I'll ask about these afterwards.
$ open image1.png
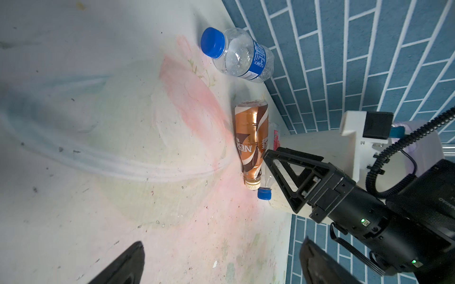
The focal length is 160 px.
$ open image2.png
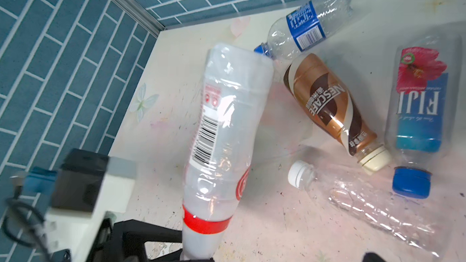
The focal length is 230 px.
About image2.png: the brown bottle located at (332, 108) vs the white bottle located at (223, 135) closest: The white bottle
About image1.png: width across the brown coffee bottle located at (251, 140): 5.6 cm
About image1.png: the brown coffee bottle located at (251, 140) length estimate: 16.6 cm
